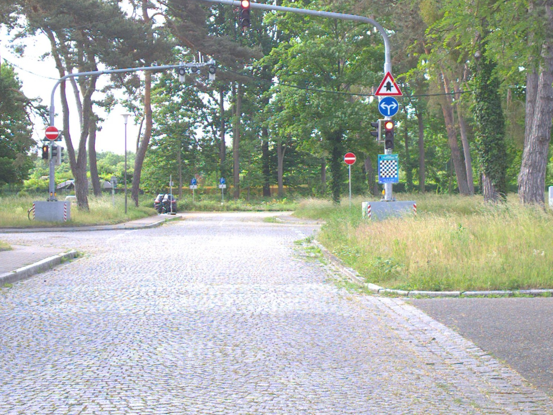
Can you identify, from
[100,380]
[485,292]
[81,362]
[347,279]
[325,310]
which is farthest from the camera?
[347,279]

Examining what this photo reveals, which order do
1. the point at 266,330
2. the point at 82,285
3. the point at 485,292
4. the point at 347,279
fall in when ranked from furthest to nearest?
1. the point at 347,279
2. the point at 82,285
3. the point at 485,292
4. the point at 266,330

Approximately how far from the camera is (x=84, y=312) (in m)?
15.7

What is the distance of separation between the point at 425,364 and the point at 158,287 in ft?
28.1

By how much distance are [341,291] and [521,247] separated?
307 centimetres

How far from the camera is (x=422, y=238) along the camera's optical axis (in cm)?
2287

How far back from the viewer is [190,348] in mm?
12047

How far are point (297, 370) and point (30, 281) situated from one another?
12.4 meters

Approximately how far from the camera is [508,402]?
9.70 meters

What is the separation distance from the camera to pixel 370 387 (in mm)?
10064

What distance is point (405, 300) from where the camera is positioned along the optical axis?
18.9 m

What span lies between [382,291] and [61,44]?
43.3 meters

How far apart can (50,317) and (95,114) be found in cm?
4765

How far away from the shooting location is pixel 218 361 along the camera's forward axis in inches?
443

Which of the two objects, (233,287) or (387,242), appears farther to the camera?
(387,242)

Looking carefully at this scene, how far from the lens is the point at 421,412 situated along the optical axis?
29.7ft

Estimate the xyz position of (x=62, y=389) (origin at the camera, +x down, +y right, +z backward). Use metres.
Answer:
(1.36, -1.62, -9.70)

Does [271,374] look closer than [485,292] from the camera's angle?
Yes

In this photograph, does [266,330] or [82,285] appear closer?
[266,330]

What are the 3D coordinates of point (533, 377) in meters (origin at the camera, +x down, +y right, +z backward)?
(1.43, 2.17, -10.95)

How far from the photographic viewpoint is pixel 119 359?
11403 millimetres

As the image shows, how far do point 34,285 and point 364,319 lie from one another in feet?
28.0

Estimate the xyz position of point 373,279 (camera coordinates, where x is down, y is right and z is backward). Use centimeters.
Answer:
(121, 163, -2182)
